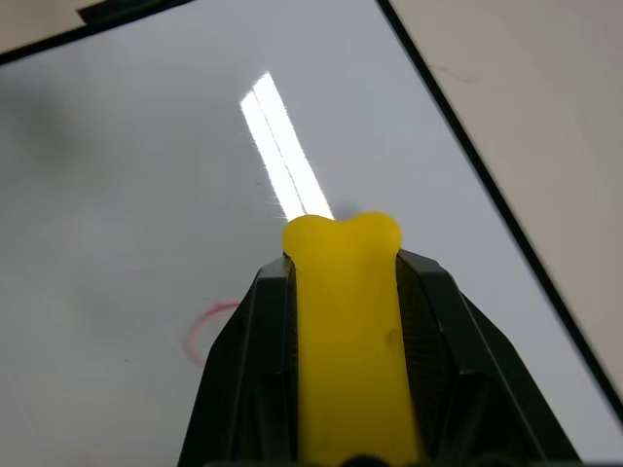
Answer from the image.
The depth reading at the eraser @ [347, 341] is 8.4 cm.
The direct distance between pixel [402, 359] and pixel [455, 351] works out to 2.0 cm.
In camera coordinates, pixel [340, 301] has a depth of 8.9 cm.
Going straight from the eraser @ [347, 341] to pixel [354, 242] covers 2.5 cm.
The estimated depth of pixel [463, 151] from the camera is 14.6 cm.
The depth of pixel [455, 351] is 6.4 cm.
